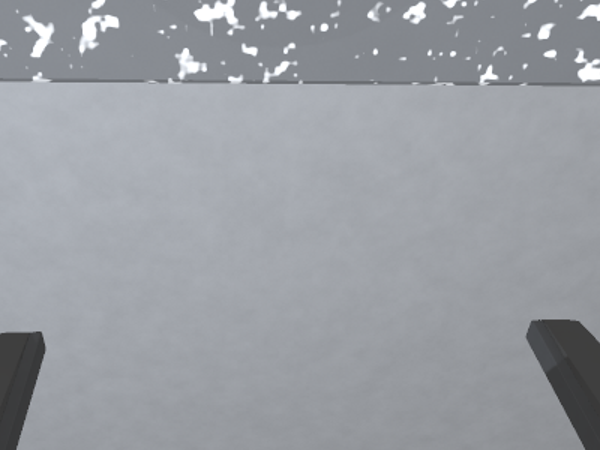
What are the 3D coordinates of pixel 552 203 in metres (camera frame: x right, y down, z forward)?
(0.529, -0.049, 1.369)

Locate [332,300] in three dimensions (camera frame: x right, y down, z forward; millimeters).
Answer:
(72, 173, 1470)

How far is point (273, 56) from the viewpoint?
0.177 metres

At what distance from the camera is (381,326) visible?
1.541 meters

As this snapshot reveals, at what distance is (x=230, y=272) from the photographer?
1381 millimetres

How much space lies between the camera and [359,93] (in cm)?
115.2

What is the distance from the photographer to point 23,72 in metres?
0.170

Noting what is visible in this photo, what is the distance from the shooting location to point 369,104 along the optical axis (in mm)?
1168

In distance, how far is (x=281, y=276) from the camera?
1.407m

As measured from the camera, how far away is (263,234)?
4.356 ft

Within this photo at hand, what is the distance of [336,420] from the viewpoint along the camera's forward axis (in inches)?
68.86

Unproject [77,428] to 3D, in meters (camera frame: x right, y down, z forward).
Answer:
(-0.589, 0.535, 1.651)
